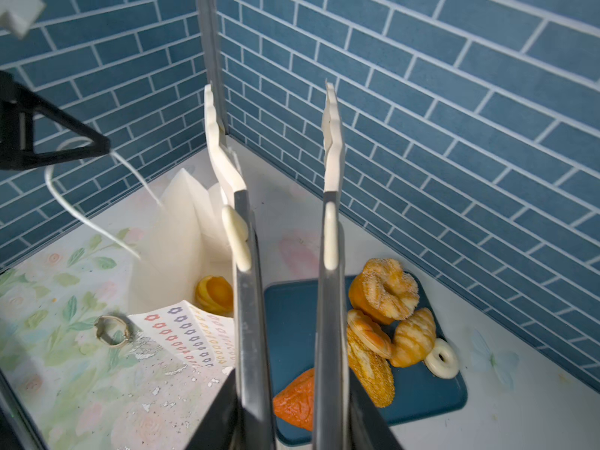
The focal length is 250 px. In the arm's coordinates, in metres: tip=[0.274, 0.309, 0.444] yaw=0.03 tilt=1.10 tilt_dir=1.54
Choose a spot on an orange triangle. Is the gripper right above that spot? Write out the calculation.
Orange triangle: pixel (294, 401)
Spot straight below the gripper: (260, 421)
Gap right in the image ≈ 0.055 m
Gap up in the image ≈ 0.025 m
Image right, in the arm's axes = (cos(yaw), sin(yaw)) = (cos(0.03), sin(0.03)) = (1.000, 0.030)
Image up, in the arm's axes = (-sin(yaw), cos(yaw)) = (-0.030, 1.000)
Move = gap right × image right + gap up × image up = 0.055 × (1.000, 0.030) + 0.025 × (-0.030, 1.000) = (0.054, 0.027) m
New position = tip + move = (0.274, 0.309) + (0.054, 0.027) = (0.328, 0.336) m
Length of the move = √(0.054² + 0.027²) = 0.060 m
Lined up (within 0.02 m)? 0.060 ≥ 0.02, so no
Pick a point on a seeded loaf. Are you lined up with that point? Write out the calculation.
Seeded loaf: pixel (370, 374)
Spot straight below the gripper: (260, 421)
Gap right in the image ≈ 0.189 m
Gap up in the image ≈ 0.062 m
Image right, in the arm's axes = (cos(yaw), sin(yaw)) = (cos(0.03), sin(0.03)) = (1.000, 0.030)
Image up, in the arm's axes = (-sin(yaw), cos(yaw)) = (-0.030, 1.000)
Move = gap right × image right + gap up × image up = 0.189 × (1.000, 0.030) + 0.062 × (-0.030, 1.000) = (0.187, 0.068) m
New position = tip + move = (0.274, 0.309) + (0.187, 0.068) = (0.461, 0.377) m
Length of the move = √(0.187² + 0.068²) = 0.199 m
Lined up (within 0.02 m)? 0.199 ≥ 0.02, so no
